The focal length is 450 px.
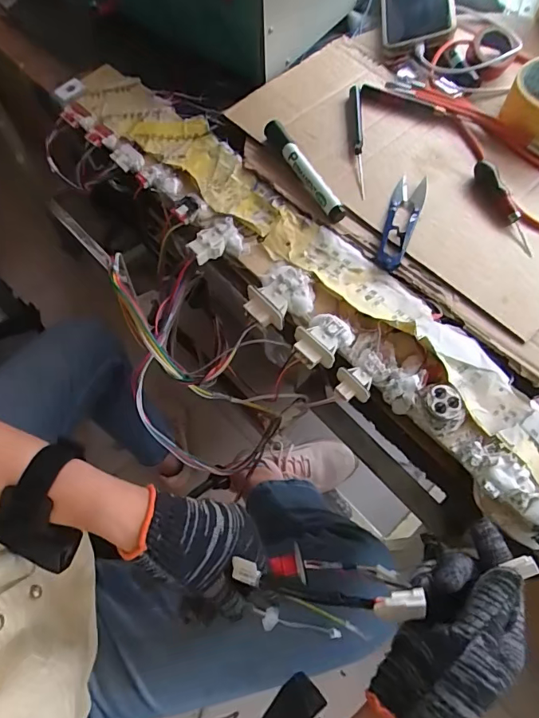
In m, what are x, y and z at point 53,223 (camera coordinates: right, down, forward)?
(-0.646, -0.405, 1.339)

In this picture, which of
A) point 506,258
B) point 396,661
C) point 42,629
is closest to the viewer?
point 396,661

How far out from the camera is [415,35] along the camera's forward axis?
55.1cm

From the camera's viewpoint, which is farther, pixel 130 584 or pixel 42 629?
pixel 130 584

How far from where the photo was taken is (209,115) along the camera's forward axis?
498 mm

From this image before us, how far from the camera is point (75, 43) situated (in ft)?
2.33

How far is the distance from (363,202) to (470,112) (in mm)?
184

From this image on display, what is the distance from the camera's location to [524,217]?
0.44m

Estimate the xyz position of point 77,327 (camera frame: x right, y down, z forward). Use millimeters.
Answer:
(-330, -54, 773)

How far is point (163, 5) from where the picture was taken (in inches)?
22.92

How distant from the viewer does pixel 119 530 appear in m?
0.31

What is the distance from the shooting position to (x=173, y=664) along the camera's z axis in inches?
16.95

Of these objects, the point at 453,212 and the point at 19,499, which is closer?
the point at 19,499

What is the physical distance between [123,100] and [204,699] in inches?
25.28

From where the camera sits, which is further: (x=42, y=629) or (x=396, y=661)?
(x=42, y=629)

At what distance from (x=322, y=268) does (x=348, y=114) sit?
0.22 metres

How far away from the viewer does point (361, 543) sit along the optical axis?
0.47 m

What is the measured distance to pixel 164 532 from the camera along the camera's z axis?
1.034 ft

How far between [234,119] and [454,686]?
532 mm

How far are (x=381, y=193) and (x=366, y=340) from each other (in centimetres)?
16.9

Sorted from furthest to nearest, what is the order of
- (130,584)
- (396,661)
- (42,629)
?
(130,584) > (42,629) > (396,661)

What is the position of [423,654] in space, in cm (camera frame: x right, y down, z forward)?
(9.9, 18.9, 28.7)

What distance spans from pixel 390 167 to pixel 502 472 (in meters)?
0.32
